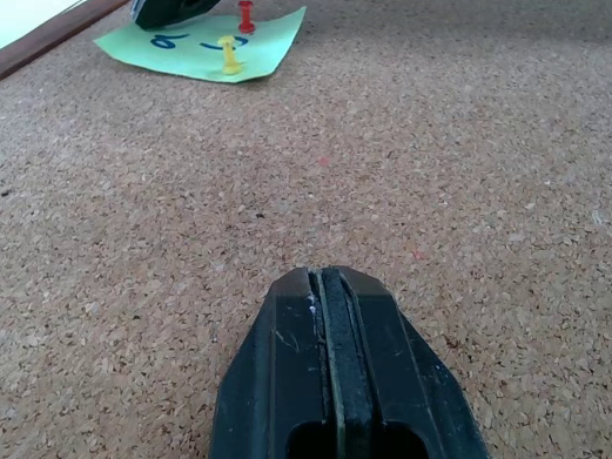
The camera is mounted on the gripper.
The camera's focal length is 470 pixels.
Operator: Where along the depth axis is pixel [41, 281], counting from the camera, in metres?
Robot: 0.112 metres
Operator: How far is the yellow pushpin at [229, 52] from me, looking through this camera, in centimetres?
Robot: 18.5 centimetres
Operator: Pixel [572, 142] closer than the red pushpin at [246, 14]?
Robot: yes
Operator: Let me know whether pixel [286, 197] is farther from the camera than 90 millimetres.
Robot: yes
